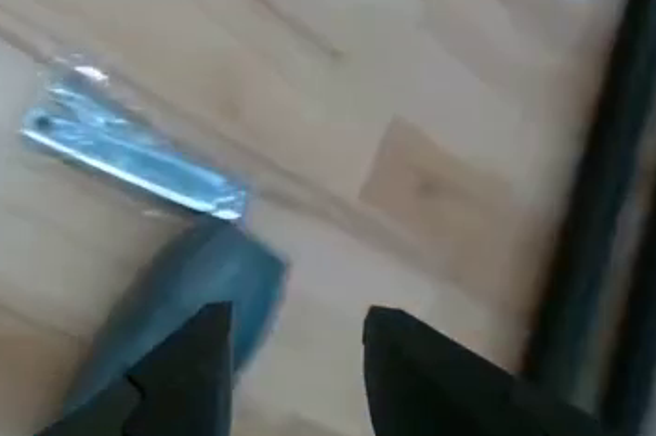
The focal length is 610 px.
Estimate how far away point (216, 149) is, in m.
0.227
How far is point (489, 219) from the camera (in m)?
0.278
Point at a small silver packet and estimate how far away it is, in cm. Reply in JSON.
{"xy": [134, 164], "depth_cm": 21.1}
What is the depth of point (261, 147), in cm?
23.5
